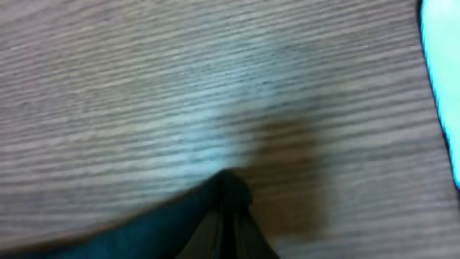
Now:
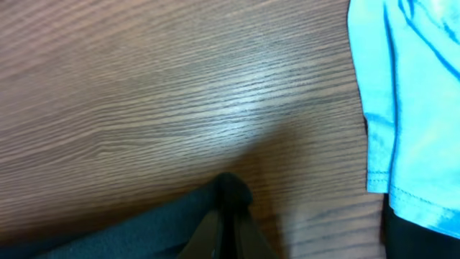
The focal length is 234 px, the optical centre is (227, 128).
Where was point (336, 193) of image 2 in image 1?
out of view
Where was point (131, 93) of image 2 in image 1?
[25, 129]
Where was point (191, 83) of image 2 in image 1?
[134, 116]
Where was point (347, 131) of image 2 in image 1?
[424, 213]
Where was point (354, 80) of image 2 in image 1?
[434, 119]
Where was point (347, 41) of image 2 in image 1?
[417, 48]
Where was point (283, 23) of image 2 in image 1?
[301, 14]
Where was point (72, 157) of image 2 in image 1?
out of view
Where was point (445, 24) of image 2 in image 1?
out of view
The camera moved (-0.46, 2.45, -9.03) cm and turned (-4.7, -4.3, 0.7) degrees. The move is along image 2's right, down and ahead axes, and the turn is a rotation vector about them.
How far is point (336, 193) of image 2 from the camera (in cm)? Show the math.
Same point in image 1: out of view, so can't triangulate
Estimated depth ≈ 18.7 cm
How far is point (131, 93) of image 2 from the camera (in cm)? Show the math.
Same point in image 1: (25, 129)
Lens distortion: small
Corrected for the turn = (25, 129) rotated by (4.7, 4.3, -0.7) degrees = (53, 112)
Shift in x = 53 - 131 = -78 px
Pixels from centre = 53 - 227 = -174 px
Depth = (focal length × move right - pixels from centre × move ahead) / shift = (234 × (-0.46) - (-174) × (-9.03)) / (-78) = (-107.64 - 1571.22) / (-78) = -1678.86 / (-78) = 21.5 cm
